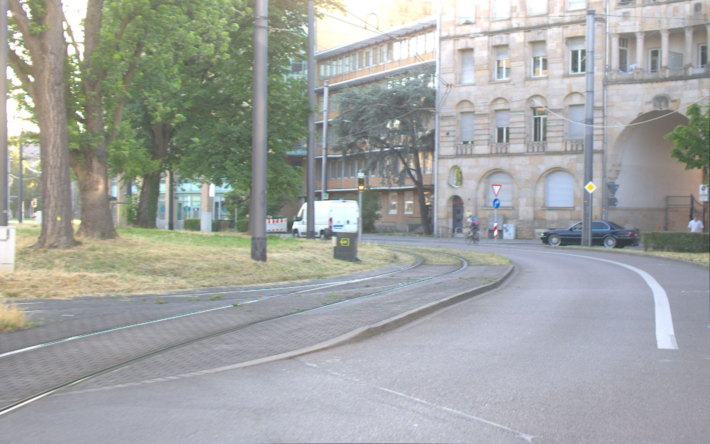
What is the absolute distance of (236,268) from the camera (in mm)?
28236

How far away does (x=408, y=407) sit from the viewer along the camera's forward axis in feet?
34.8

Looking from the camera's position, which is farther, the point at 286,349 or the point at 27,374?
the point at 286,349

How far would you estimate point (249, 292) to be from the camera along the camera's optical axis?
25.5m

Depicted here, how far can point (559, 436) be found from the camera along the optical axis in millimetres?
9322

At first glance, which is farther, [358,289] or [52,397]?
[358,289]

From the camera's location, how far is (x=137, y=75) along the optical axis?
122 ft

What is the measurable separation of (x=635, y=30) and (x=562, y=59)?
5153 mm

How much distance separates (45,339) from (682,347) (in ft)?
26.7

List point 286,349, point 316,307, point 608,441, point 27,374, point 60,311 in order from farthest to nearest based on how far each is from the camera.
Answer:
1. point 316,307
2. point 60,311
3. point 286,349
4. point 27,374
5. point 608,441

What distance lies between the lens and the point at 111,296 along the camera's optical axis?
76.0 ft

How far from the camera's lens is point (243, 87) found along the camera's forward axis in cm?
5753

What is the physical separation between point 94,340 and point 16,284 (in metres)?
7.64

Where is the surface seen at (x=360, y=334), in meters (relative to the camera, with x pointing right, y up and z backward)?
(0.10, -1.46, -15.97)

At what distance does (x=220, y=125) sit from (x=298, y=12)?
7.32 meters

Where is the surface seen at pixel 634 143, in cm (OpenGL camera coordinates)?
(1723, 447, -7738)

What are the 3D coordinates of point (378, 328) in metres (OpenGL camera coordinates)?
(0.35, -1.47, -17.02)

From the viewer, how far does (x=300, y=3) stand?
5855 centimetres

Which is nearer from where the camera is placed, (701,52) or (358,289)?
(358,289)

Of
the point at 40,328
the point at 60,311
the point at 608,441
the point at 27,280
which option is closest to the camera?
the point at 608,441

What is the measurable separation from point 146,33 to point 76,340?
20876 millimetres

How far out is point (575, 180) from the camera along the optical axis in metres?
79.6

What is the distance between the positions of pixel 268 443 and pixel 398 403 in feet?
7.77
